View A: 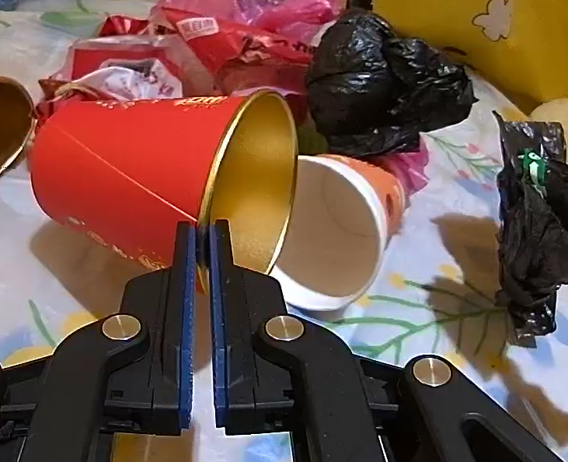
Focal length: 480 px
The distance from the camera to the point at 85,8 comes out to 39.7 cm.
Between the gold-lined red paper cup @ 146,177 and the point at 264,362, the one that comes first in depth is the point at 264,362.
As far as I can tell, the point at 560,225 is 17.7 cm from the camera.
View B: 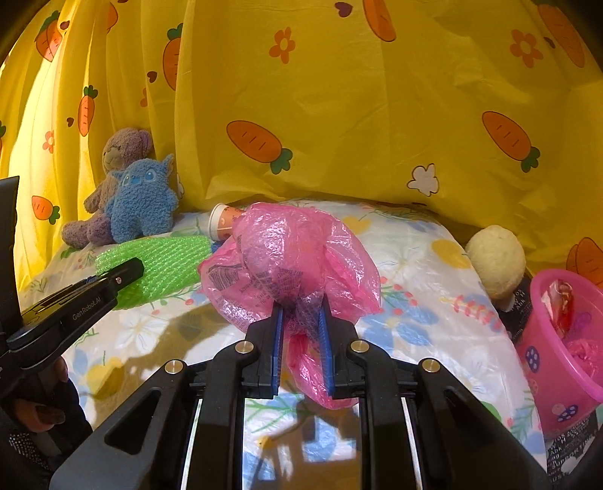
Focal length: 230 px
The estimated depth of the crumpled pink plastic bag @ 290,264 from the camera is 10.4 cm.
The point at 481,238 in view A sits 32.8 cm from the camera.
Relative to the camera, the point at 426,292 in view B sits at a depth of 27.4 cm.
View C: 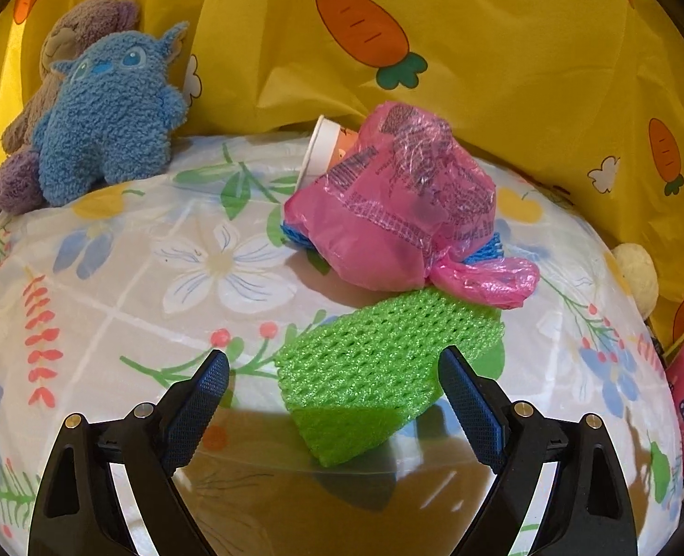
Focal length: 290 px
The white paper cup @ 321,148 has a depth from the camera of 18.4 cm.
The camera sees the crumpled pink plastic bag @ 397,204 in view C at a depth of 12.1 cm.
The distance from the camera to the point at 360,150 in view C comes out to 12.2 cm.
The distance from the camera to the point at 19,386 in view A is 7.2 cm.
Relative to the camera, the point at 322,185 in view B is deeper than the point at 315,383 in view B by 36.2 cm.
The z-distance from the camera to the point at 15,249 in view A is 19.3 cm.
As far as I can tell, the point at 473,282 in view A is 28.7 cm from the camera.
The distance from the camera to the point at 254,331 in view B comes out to 9.0 cm.
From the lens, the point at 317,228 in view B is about 12.6 cm away.
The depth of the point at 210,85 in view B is 37.5 cm.
